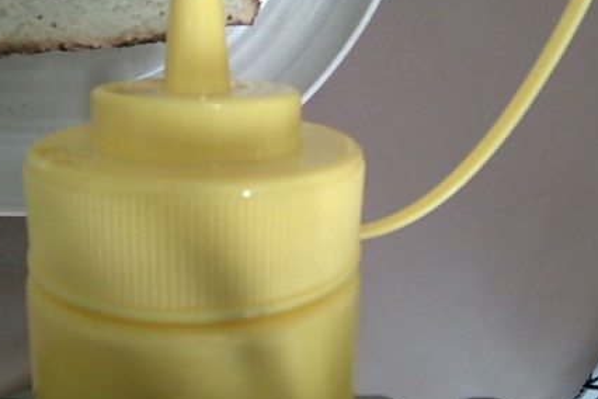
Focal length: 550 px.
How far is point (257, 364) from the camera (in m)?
0.079
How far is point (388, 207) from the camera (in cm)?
28.5
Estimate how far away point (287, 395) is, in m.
0.083
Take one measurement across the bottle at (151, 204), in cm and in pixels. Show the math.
Real span ≈ 5.5 cm
Edges: (27, 204), (362, 204)
Span in the image = 362 - 27 = 335 px
